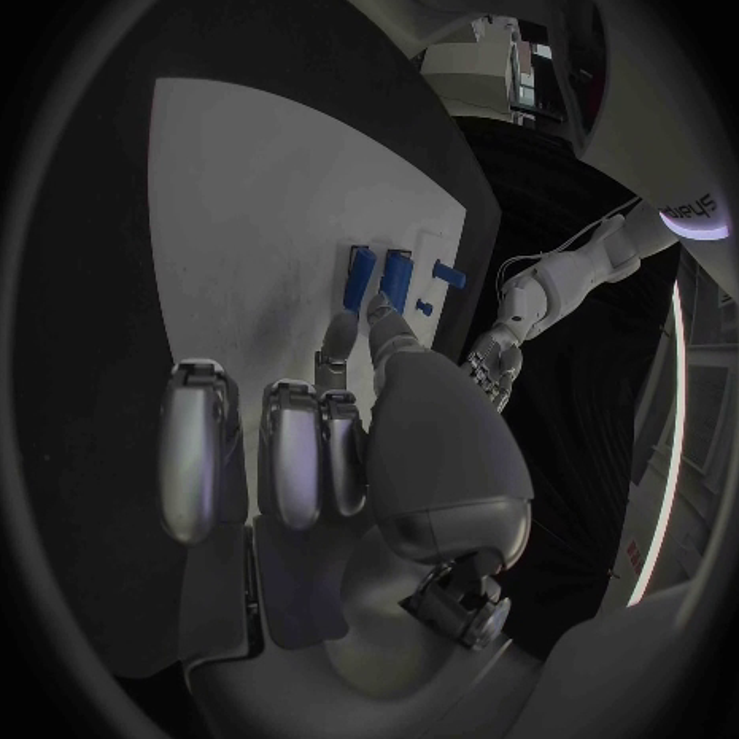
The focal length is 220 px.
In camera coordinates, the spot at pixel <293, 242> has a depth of 4.5 in.
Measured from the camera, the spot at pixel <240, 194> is 3.1 in away.
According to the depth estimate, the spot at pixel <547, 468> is 28.3 in from the camera.
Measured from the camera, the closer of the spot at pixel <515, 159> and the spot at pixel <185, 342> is the spot at pixel <185, 342>.
